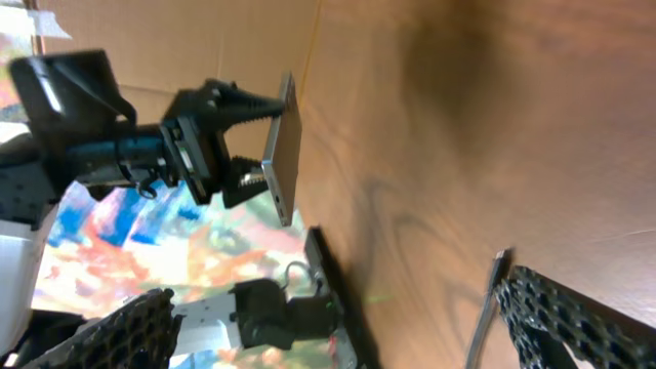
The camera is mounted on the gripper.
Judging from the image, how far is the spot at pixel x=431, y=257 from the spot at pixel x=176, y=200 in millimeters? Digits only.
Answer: 856
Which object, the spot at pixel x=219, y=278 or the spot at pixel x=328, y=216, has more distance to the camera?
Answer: spot at pixel x=219, y=278
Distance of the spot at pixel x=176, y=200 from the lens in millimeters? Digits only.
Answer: 993
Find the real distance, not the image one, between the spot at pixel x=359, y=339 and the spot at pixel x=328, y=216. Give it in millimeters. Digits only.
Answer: 232
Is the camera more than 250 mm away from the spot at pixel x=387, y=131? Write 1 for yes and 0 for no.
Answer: 1
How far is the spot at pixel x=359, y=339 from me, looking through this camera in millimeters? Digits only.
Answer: 460
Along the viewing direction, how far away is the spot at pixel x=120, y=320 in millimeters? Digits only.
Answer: 73
